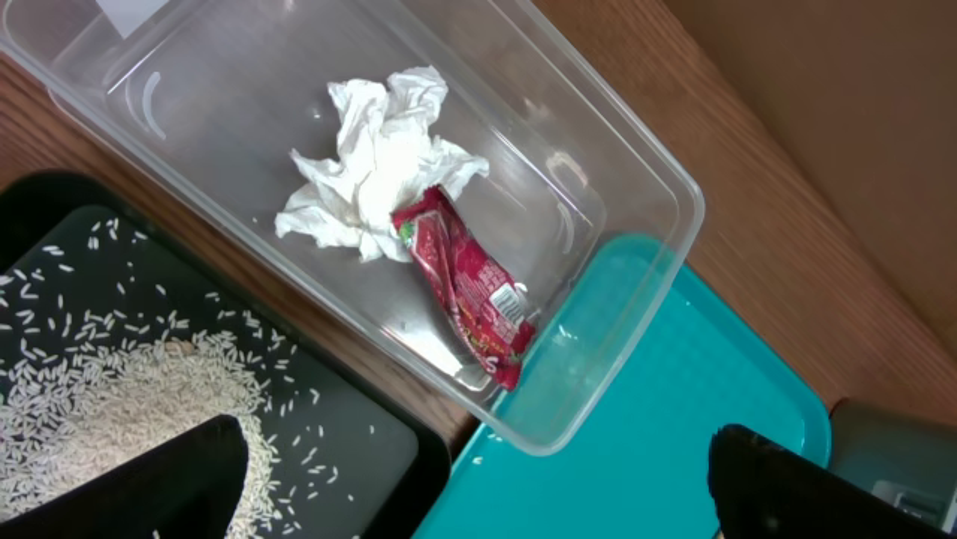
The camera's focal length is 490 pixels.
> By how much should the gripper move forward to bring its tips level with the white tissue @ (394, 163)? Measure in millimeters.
Approx. 203 millimeters
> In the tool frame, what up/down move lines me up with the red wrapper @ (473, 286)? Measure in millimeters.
Down by 73 millimeters
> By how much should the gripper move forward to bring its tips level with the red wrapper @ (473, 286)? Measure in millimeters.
Approx. 204 millimeters
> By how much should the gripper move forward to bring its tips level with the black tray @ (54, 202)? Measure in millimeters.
Approx. 178 millimeters
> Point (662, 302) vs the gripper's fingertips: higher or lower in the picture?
Higher
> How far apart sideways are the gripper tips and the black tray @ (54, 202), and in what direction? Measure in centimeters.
Left by 23.0 centimeters
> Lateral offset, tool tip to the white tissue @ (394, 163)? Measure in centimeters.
Left by 4.9 centimeters
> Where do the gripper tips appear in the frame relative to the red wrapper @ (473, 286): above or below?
Below
